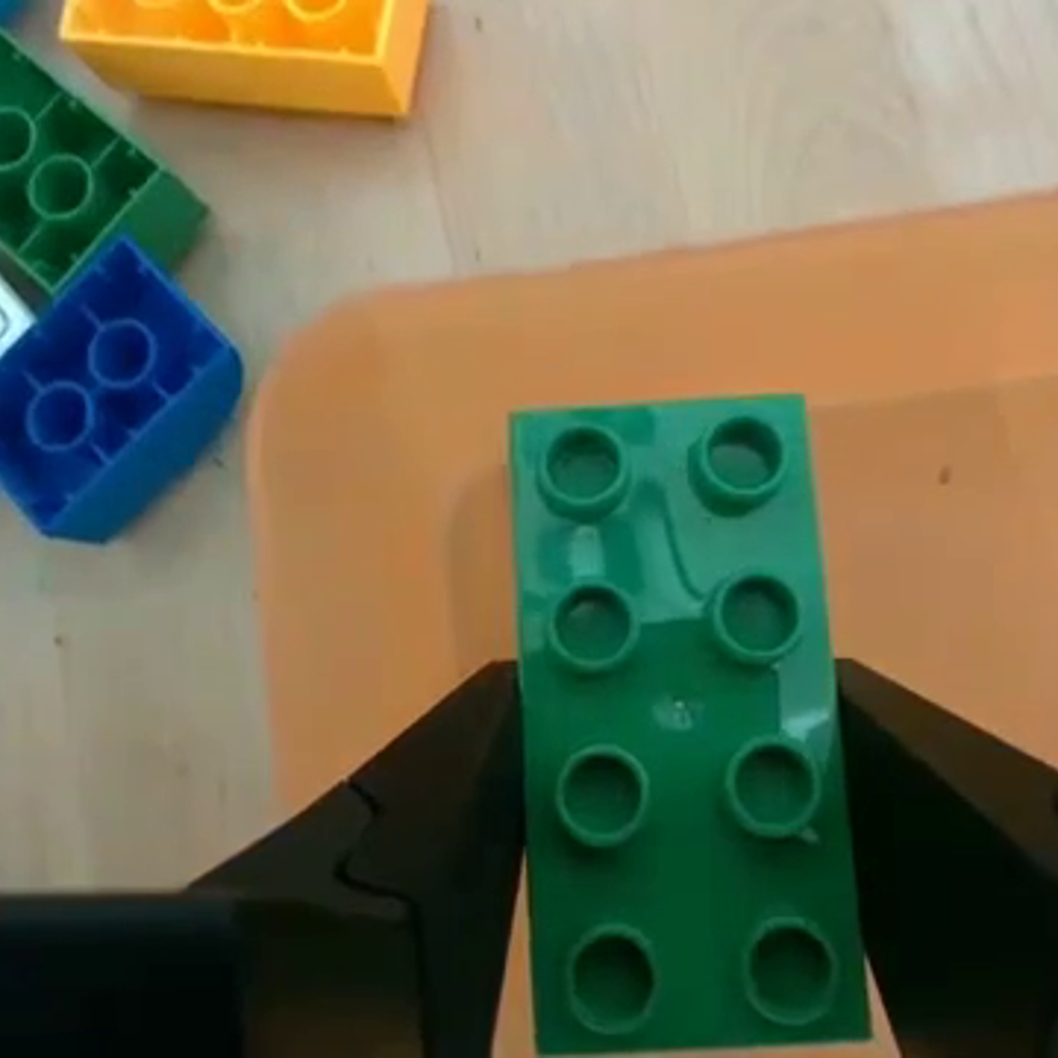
Work out how far the blue brick at <95, 409> is from the camera's viewpoint. I need it in inches. Tell me briefly. Answer: It's 6.6 inches away.
check: width of the blue brick at <95, 409> < 4 inches? Answer: yes
how far away is the yellow brick at <254, 54> from the camera in this shot
I need it in inches. Tell me briefly. Answer: The yellow brick at <254, 54> sits about 6.8 inches away.
